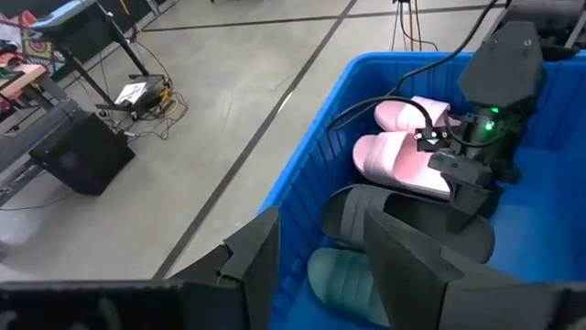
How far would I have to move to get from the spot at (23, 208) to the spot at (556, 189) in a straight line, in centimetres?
About 330.2 centimetres apart.
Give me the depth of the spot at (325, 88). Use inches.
Somewhere near 89.2 inches.
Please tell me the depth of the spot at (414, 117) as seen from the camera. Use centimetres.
Close to 56.5 centimetres.
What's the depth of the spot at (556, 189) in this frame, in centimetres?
Approximately 51.8 centimetres.
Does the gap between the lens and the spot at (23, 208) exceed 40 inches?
Yes
